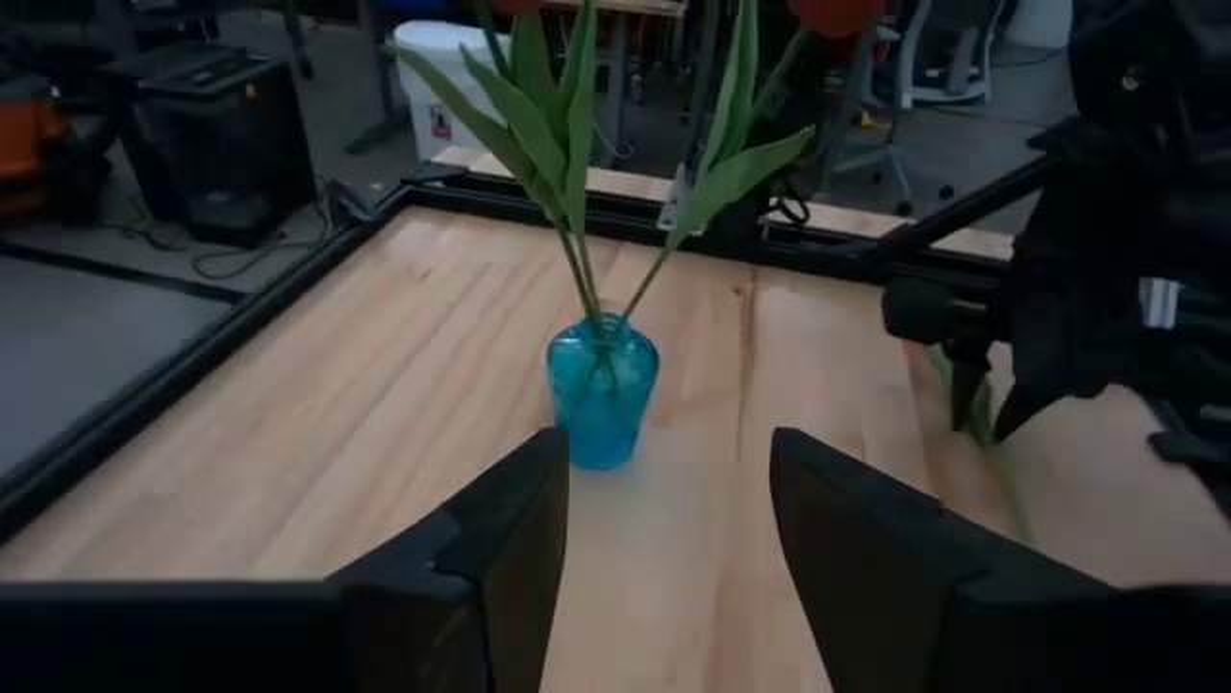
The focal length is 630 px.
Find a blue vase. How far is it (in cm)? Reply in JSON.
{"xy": [601, 391], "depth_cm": 37.4}
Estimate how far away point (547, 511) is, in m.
0.083
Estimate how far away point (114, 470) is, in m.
0.382
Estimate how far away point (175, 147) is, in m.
2.021
